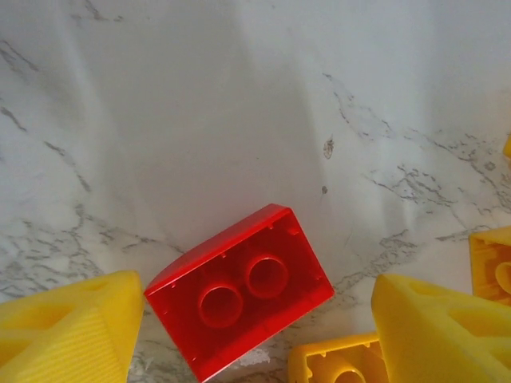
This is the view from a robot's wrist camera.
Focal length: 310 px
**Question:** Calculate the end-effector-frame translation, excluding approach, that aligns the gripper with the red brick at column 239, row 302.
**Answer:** 0.2 in left, 0.0 in down.

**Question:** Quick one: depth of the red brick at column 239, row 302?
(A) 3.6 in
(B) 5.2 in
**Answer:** A

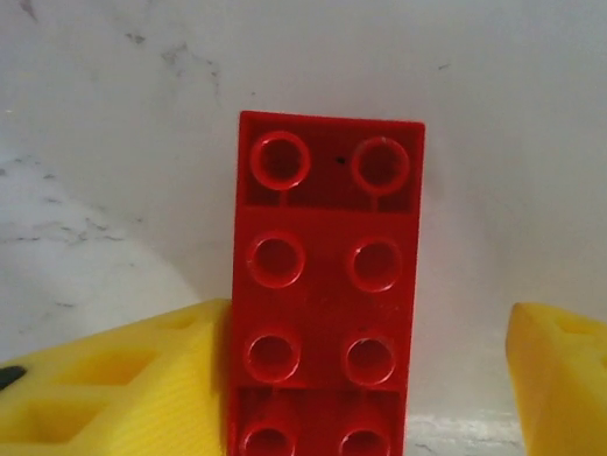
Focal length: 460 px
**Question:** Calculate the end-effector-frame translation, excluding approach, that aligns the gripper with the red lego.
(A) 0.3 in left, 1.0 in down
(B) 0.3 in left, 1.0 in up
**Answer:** B

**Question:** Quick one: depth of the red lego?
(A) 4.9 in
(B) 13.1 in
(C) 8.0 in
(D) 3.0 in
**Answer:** D

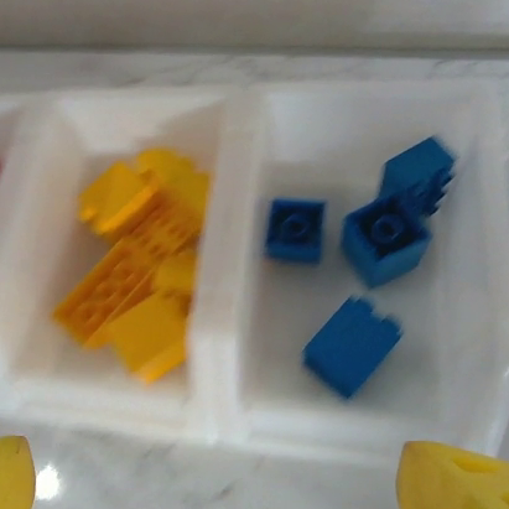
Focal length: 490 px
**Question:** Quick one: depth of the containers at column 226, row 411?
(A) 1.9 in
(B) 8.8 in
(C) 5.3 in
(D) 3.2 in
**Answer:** B

